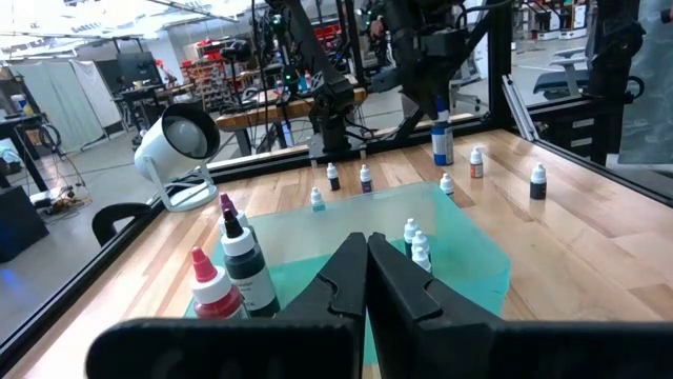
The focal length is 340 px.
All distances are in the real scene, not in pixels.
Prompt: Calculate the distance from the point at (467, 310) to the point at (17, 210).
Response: 362.6 cm.

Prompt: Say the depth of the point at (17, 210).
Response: 264.0 cm.

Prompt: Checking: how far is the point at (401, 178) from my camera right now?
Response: 62.1 cm.

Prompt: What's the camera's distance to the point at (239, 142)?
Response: 195.3 cm.

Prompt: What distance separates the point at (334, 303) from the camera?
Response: 6.2 cm.

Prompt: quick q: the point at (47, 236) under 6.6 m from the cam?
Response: Yes.

